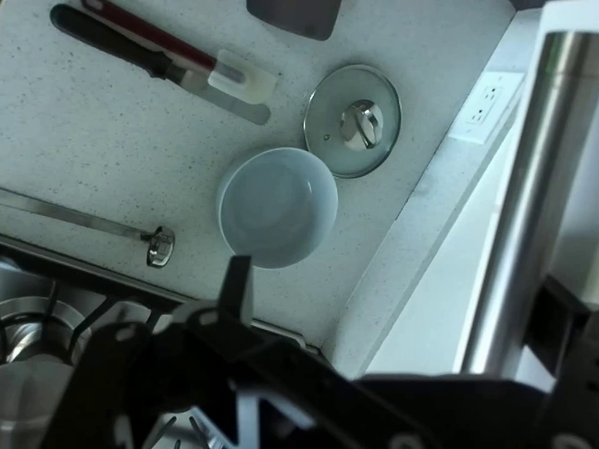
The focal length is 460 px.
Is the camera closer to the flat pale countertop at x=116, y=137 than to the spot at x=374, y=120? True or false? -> true
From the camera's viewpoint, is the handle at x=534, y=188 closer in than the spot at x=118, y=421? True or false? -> false
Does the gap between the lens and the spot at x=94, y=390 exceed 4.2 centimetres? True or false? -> true
